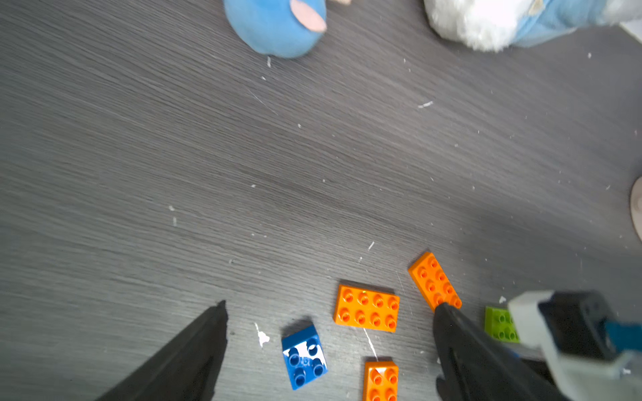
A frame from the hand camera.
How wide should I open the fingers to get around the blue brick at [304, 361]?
Around 0.03 m.
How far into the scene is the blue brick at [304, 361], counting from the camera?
Around 0.19 m.
